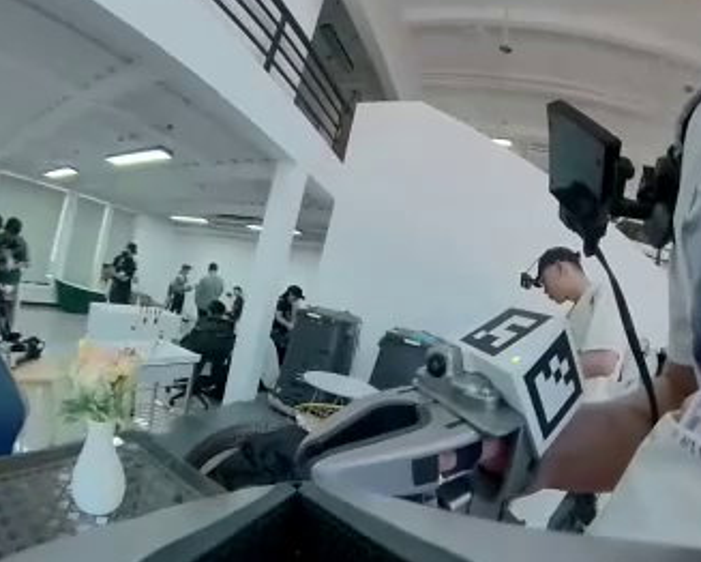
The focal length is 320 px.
Can you tell me which is farther away, the vase located at 95,472 or the surface at 446,430? vase located at 95,472
At what distance from the camera does the surface at 163,430 appear? (Unit: m) Leave out the unit. 1.86
Report the depth value at the surface at 519,157. (Unit: m) Leave out the unit. 3.30
What is the Euclidean distance between the surface at 356,481 and the surface at 519,157? (Unit: m) Leave out the unit. 3.88
Could you figure out which of the surface at 163,123 and the surface at 262,125 is farther away? surface at 163,123
What's the distance to the surface at 93,69 from the camera position? (Unit: m) Leave out the unit. 1.91
